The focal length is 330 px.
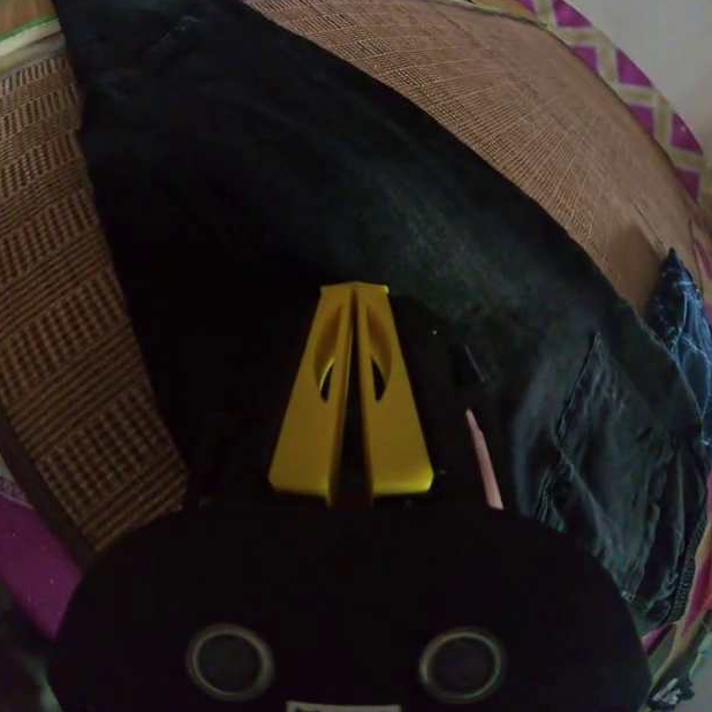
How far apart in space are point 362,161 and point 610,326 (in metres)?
0.288

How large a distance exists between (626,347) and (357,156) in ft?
1.064

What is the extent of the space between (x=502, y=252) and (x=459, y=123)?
20.2 centimetres

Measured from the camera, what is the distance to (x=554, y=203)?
0.344 meters

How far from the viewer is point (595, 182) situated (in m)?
0.431

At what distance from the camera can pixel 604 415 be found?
248mm

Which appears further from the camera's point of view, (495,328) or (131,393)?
(495,328)

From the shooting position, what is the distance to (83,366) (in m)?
0.152

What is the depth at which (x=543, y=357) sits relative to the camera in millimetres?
234

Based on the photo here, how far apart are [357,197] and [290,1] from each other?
0.403m

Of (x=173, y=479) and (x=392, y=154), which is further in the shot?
(x=392, y=154)

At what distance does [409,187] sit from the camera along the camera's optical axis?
9.17 inches

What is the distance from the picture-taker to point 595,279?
10.81 inches

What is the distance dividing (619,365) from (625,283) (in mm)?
185

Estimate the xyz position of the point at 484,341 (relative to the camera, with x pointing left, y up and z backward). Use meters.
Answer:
(-0.089, 0.008, -0.219)

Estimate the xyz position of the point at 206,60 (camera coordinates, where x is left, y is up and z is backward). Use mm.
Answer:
(139, 259, -195)

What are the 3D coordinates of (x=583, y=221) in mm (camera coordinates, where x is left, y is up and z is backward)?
(-319, 169, -362)

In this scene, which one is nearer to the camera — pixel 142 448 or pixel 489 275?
pixel 142 448

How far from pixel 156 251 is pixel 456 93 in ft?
1.411

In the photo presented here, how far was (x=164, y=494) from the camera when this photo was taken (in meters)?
0.157

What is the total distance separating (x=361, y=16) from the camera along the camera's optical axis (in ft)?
1.053
